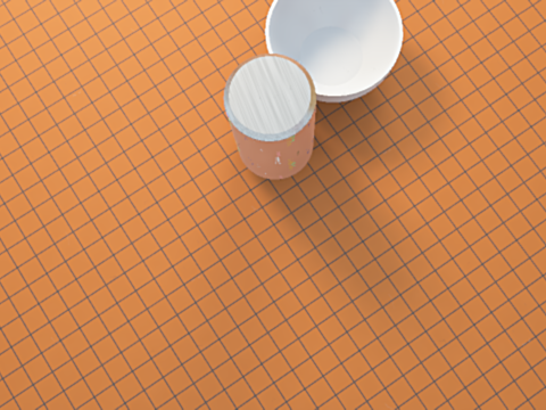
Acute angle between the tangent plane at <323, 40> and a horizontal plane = 0 deg
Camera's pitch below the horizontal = 78 deg
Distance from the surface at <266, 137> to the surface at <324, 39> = 18cm
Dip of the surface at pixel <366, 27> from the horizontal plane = 45 deg
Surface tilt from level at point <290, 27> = 49 deg
